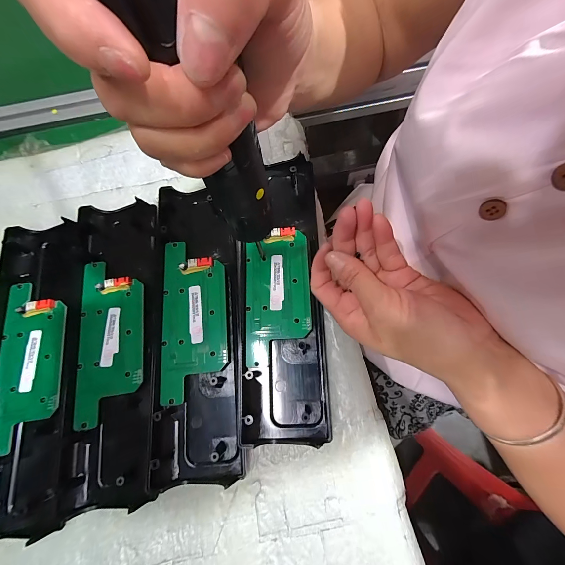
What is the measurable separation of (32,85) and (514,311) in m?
0.573

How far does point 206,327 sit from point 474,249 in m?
0.196

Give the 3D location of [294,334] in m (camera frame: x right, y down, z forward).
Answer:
(0.009, 0.043, 0.230)

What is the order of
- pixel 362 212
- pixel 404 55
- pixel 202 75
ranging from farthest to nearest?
pixel 404 55 → pixel 362 212 → pixel 202 75

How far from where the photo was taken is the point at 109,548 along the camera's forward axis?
20.3cm

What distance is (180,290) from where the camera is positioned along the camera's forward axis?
0.807ft

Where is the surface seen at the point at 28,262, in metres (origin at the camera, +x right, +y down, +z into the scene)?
(-0.243, -0.020, 0.269)

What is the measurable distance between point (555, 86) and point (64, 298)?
34.8cm

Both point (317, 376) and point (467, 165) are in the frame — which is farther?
point (317, 376)

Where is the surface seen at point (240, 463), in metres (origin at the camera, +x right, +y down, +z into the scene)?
(-0.032, 0.137, 0.212)

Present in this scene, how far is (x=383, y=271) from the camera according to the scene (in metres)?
0.211

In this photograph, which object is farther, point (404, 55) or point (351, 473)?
point (404, 55)

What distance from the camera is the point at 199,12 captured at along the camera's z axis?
0.075 metres

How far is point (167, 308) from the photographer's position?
24.3 centimetres

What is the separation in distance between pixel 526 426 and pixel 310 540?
160mm

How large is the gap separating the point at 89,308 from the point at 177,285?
3.11 inches

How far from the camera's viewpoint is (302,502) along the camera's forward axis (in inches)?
8.08

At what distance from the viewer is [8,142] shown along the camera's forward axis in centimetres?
32.9

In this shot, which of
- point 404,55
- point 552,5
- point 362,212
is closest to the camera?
point 552,5

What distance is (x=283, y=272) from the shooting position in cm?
24.6

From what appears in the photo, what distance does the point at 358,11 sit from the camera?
0.672 ft

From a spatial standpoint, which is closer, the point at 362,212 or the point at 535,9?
the point at 535,9

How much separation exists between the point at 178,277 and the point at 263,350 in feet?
0.327
